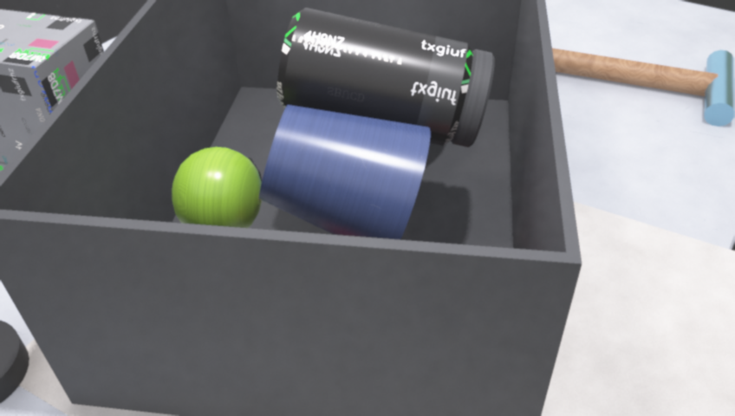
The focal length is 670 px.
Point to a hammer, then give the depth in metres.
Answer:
(662,78), 0.699 metres

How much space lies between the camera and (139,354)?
0.40 metres

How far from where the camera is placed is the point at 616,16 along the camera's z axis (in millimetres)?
843

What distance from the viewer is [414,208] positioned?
580 mm

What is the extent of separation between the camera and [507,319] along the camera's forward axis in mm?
332

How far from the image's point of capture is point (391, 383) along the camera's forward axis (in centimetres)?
38.2

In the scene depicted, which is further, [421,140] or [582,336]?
[582,336]

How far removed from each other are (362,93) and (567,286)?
198 millimetres

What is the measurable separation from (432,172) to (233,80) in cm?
24.2

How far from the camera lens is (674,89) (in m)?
0.70

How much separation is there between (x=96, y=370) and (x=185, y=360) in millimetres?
65

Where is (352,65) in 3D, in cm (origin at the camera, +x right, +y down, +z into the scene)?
(-1.0, -9.3, 43.9)

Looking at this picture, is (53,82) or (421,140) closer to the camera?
(421,140)

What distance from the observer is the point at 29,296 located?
0.37 meters

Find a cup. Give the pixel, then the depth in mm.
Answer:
[346, 172], 402 mm

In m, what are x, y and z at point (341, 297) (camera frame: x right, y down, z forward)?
(-0.013, 0.045, 0.338)

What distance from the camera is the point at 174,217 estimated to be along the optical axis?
580 mm

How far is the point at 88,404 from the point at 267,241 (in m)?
0.22

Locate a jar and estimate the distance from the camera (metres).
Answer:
[385,74], 0.439 metres

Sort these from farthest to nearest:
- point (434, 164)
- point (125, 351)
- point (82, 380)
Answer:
point (434, 164), point (82, 380), point (125, 351)
